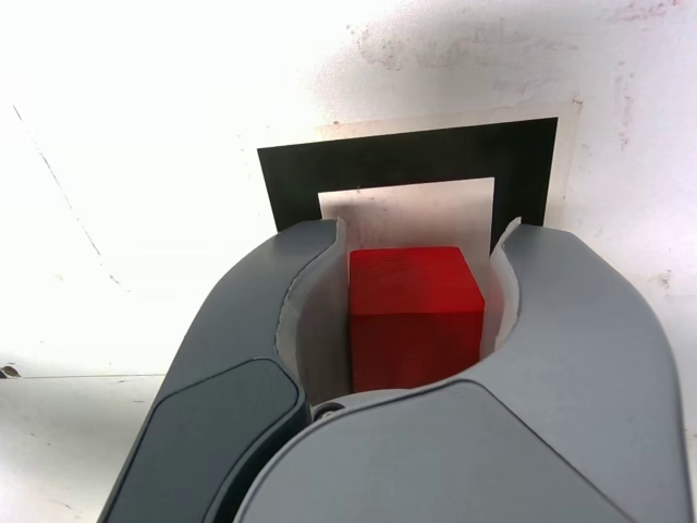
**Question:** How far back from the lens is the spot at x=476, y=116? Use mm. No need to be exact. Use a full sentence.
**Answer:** The spot at x=476, y=116 appears at a camera distance of 133mm.

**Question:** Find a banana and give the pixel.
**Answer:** I don't see the banana anywhere in the frame.

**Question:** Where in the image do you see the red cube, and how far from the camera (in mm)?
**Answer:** x=415, y=315, 121mm

